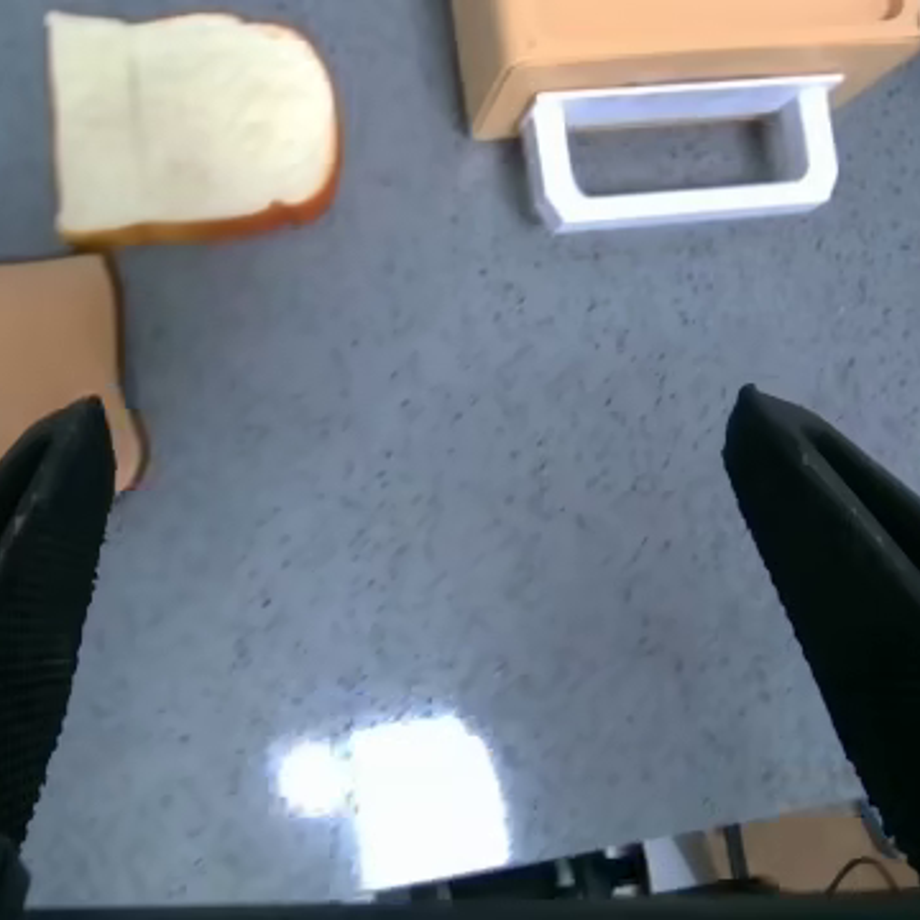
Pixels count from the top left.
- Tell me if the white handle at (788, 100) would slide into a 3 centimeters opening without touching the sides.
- No
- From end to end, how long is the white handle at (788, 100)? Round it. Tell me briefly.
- Somewhere around 15 centimeters.
